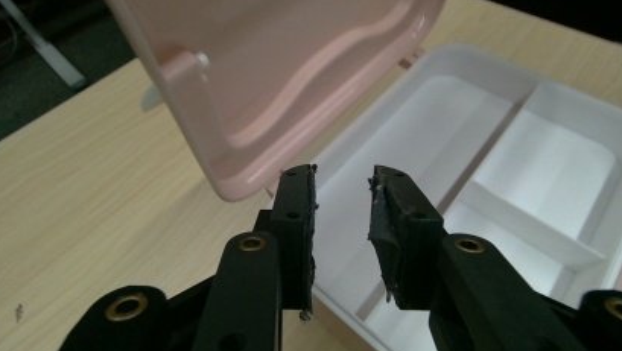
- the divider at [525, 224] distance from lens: 18.7 centimeters
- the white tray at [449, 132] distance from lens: 24.1 centimeters
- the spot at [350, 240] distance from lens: 20.3 centimeters
